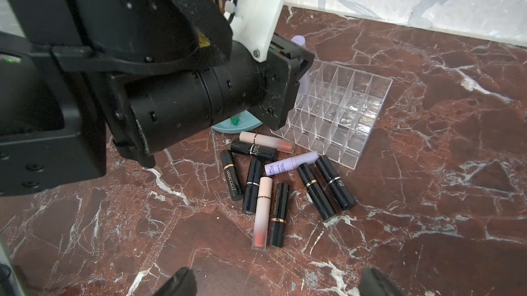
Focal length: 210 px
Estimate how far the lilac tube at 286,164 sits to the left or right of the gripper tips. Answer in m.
It comes to 0.013 m right.
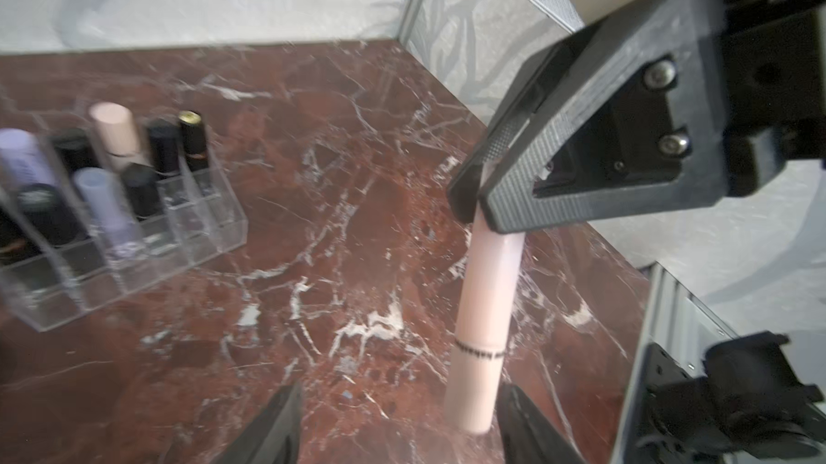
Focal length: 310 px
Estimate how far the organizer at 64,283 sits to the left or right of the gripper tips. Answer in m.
It comes to 0.243 m left.
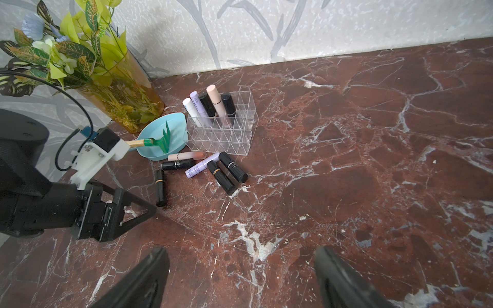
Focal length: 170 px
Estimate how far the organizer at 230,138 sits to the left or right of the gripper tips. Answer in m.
It comes to 0.026 m left.
